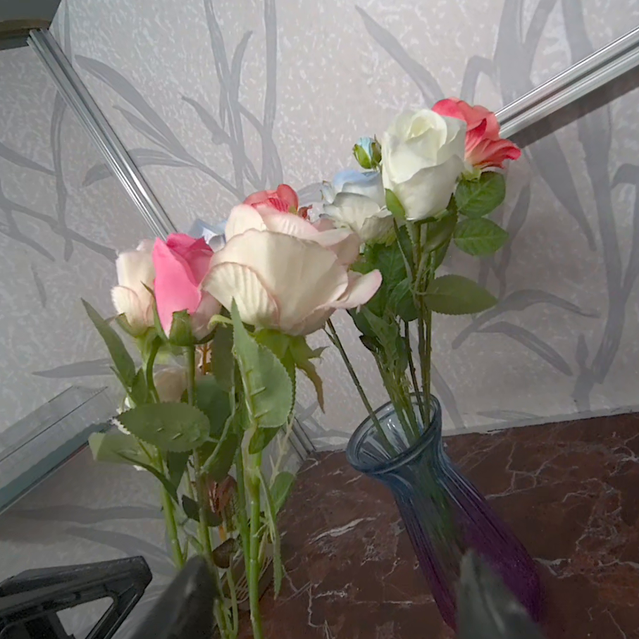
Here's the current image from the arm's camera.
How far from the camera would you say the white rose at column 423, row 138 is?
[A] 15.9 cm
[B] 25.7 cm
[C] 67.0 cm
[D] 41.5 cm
B
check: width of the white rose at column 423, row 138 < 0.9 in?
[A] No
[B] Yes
A
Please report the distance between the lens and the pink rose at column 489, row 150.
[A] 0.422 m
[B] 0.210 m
A
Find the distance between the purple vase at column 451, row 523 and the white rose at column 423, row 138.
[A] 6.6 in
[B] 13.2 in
B
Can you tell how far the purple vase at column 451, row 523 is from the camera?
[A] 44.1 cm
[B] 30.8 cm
A
